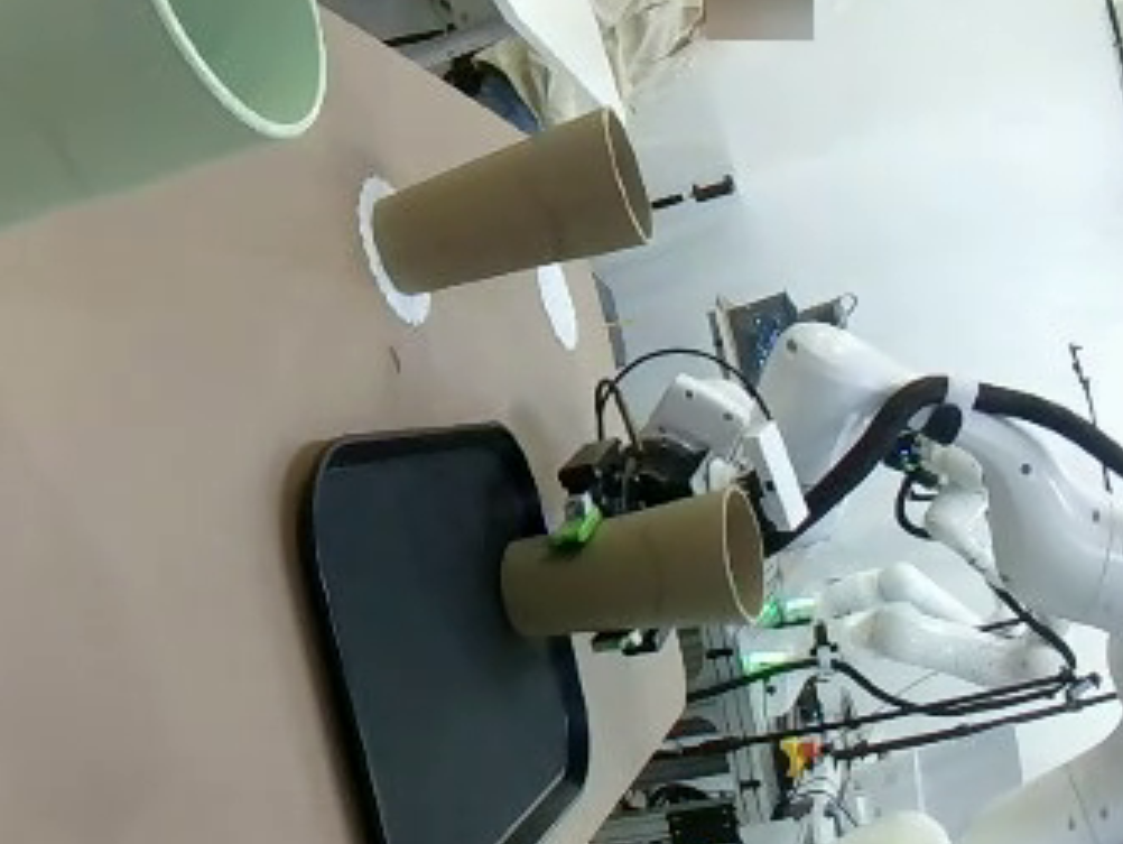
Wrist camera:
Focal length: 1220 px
What's the tan cup at (553, 196)'s width? Report lengths in m. Return JSON. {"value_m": 0.072}
Work out how long the tan cup at (553, 196) is. Report lengths in m. Return JSON. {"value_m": 0.164}
I'd like the distance from the camera to the tan cup at (553, 196). Report lengths in m. Return JSON. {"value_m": 0.701}
How far from the mint cup at (119, 42) is the tan cup at (553, 196)? Report lengths in m. Return JSON. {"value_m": 0.490}
Which is farther out, the mint cup at (119, 42) or the tray? Return JSON. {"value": "tray"}
